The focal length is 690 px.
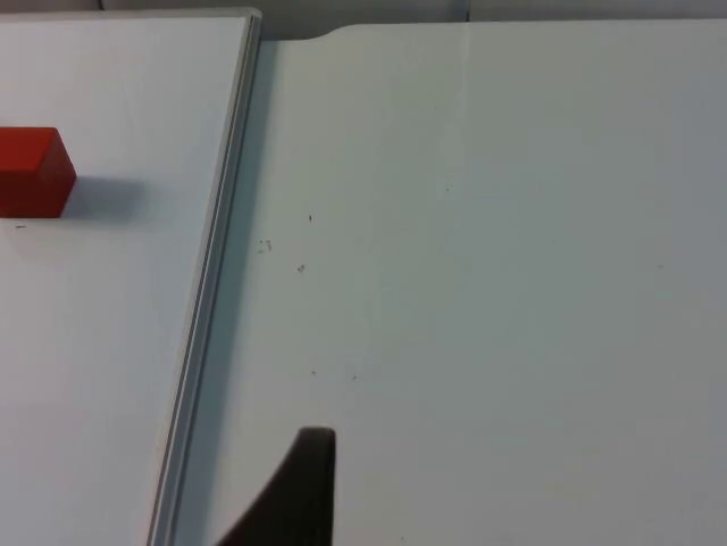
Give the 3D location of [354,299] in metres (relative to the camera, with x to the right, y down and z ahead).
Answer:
(-0.005, 0.005, 0.494)

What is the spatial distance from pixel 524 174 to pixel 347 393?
25.1 cm

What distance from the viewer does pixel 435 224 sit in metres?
0.540

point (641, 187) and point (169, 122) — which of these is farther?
point (169, 122)

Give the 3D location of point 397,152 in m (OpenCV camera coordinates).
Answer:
(0.030, -0.121, 0.597)

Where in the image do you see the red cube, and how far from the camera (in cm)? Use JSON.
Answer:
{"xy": [32, 172], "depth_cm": 50.2}

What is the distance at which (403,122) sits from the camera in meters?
0.624

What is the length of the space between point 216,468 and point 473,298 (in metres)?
0.208

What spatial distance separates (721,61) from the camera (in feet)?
2.188

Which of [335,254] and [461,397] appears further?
[335,254]

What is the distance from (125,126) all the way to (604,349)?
440 millimetres

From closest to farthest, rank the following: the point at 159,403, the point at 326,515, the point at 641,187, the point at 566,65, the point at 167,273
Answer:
the point at 326,515
the point at 159,403
the point at 167,273
the point at 641,187
the point at 566,65

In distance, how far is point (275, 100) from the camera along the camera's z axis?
65.2 centimetres

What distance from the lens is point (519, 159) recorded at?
0.586 metres

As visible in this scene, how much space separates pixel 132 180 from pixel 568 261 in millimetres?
351

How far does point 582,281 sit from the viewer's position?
0.497 m

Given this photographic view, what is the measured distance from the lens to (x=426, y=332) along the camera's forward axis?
47.4 cm

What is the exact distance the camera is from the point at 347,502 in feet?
1.308
